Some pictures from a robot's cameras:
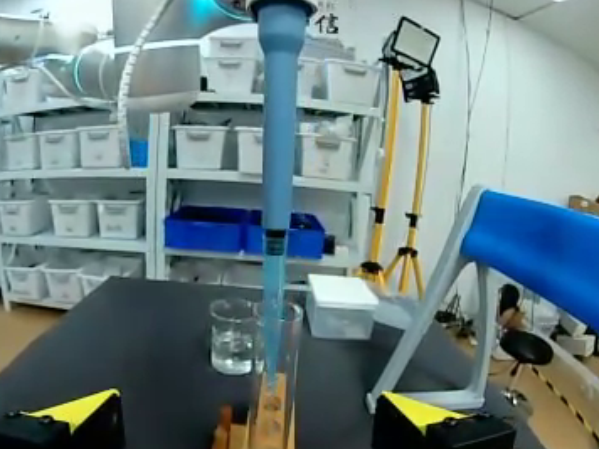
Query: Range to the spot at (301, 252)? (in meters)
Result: It's about 1.84 m away.
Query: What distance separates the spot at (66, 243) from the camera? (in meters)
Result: It's roughly 1.78 m from the lens.
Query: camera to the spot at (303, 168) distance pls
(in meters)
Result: Roughly 1.85 m from the viewpoint.
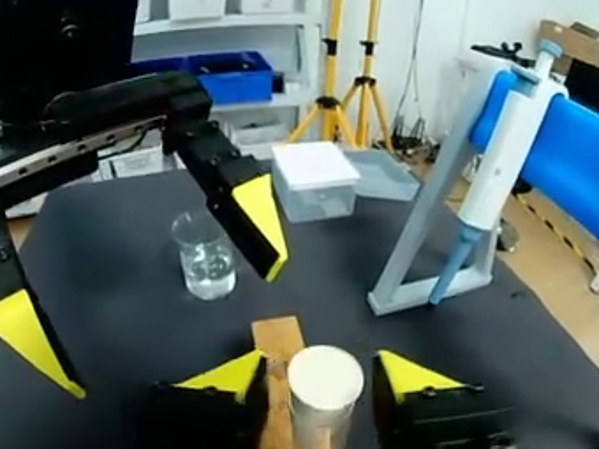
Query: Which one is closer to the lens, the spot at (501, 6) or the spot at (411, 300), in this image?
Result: The spot at (411, 300) is closest.
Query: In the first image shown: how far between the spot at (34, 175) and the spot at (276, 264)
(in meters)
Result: Just about 2.24 m.
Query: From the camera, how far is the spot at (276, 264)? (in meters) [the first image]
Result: Around 0.13 m.
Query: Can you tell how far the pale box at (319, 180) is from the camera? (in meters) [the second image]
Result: Estimated at 0.50 m.
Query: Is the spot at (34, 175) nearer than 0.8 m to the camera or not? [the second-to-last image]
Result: No.
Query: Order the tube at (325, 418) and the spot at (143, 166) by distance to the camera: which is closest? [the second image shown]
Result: The closer one is the tube at (325, 418).
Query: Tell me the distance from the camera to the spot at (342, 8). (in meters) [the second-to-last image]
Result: I'd say 2.20 m.
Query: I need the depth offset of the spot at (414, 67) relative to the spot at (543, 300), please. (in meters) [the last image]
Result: By about 0.99 m.
